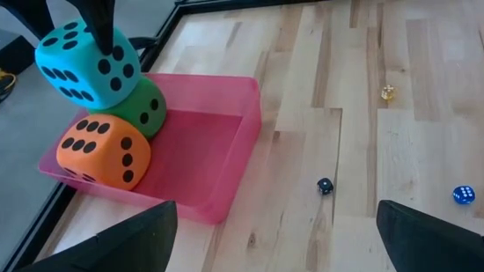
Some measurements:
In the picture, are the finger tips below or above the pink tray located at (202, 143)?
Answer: Below.
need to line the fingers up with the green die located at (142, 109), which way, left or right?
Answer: Left.
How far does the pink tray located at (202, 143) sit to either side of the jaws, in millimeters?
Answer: Left: 83 mm.
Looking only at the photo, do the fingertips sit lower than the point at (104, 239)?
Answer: No.
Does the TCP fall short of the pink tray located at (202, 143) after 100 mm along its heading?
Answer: Yes.
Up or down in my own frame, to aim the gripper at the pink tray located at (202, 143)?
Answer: Down.
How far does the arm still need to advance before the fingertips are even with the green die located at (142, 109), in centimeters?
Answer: 30.2 cm.
